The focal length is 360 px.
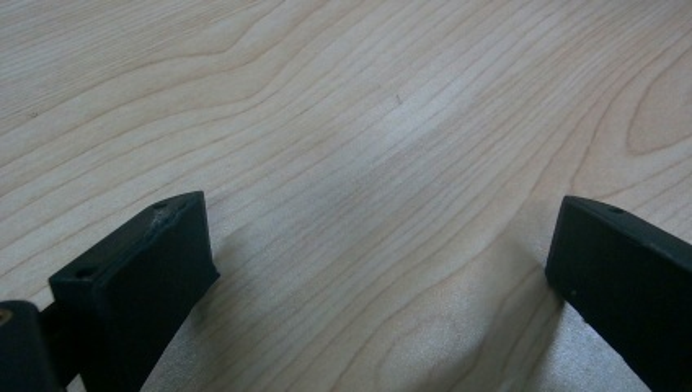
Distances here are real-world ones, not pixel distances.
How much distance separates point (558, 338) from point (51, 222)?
0.14 m

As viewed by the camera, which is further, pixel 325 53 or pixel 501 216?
pixel 325 53

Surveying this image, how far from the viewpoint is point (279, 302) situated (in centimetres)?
9.3

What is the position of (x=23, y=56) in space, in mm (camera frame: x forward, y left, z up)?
(130, 119, 52)

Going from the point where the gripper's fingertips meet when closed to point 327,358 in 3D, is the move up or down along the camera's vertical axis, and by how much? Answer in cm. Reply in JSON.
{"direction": "down", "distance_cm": 3.3}

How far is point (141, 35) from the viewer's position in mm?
135

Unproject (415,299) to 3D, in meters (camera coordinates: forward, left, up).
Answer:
(0.094, -0.018, -0.027)

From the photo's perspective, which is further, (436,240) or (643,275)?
(436,240)

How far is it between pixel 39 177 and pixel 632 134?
19.0cm

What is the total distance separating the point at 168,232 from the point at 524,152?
10.4 cm

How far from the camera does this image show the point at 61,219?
0.10m

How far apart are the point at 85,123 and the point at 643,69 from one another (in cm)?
19.7

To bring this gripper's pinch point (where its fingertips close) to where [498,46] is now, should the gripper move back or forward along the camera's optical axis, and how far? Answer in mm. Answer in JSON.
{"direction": "forward", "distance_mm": 19}

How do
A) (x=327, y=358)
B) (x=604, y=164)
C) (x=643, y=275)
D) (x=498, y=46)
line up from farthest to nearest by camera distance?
(x=498, y=46)
(x=604, y=164)
(x=327, y=358)
(x=643, y=275)

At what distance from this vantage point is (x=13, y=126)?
11.7 cm

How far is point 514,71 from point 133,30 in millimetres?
145

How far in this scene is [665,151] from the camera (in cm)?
11.3

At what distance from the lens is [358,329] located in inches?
3.57

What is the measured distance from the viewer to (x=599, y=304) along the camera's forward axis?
72 millimetres

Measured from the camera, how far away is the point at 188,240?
0.248 feet

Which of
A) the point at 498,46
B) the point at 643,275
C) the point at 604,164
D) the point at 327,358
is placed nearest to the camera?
the point at 643,275

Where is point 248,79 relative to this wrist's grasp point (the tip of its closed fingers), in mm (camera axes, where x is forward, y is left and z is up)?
(12, 44, 49)

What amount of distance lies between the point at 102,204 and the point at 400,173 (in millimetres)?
90

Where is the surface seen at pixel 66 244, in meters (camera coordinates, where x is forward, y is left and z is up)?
(0.100, 0.080, -0.014)

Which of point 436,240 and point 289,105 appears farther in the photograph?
point 289,105

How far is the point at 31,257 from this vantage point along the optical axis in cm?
9.8

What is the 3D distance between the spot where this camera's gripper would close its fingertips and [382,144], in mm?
24
